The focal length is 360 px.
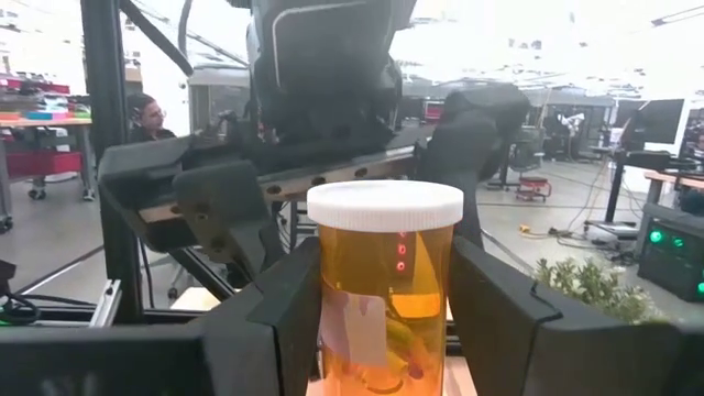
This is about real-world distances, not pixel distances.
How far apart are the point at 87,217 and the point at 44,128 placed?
991 millimetres

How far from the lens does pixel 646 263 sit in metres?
3.010

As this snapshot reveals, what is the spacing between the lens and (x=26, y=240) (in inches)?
111.38

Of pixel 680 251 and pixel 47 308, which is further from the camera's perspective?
pixel 680 251

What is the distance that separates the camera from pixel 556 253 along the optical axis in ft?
10.979

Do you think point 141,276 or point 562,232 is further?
point 562,232

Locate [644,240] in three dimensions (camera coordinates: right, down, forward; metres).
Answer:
(2.549, 0.386, 3.071)

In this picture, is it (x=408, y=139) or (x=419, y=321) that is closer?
(x=419, y=321)

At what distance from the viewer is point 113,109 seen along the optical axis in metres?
0.477

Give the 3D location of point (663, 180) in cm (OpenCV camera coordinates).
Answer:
(284.5, -13.7, 320.9)

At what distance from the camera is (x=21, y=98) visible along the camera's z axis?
11.178 ft

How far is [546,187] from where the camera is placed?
15.674 feet

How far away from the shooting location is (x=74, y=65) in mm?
3872

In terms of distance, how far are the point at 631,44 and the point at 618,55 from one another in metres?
0.149

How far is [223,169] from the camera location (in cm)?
13.7

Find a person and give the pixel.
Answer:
[139, 110]

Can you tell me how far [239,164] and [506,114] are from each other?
0.117 meters

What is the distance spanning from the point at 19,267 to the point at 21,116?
1.737m
